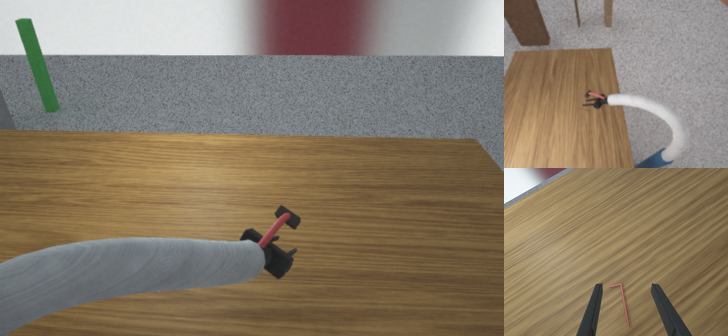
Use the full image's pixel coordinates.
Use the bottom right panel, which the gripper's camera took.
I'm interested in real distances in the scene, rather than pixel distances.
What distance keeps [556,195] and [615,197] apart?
10.68 inches

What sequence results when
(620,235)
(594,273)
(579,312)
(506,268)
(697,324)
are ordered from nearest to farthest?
(697,324) → (579,312) → (594,273) → (620,235) → (506,268)

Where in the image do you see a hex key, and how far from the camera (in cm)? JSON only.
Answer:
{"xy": [623, 301], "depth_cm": 15.5}

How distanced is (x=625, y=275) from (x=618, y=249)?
0.054 metres

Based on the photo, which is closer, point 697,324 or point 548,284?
point 697,324

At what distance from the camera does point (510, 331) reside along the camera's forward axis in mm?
180

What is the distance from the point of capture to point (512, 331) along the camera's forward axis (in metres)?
0.179

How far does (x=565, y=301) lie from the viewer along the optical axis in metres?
0.183

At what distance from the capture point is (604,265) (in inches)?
7.85

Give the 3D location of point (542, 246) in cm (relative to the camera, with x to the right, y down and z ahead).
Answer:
(-19.2, -1.3, 27.7)

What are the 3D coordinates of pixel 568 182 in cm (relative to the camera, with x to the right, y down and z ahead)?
(-20.9, -30.2, 46.2)

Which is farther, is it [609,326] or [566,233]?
[566,233]

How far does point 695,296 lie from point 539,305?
0.818 ft

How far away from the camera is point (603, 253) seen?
0.214m

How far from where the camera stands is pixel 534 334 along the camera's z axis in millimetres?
167

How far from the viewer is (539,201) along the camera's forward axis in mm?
436

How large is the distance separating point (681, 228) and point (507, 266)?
41.4 cm

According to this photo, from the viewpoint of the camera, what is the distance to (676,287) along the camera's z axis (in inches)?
5.89
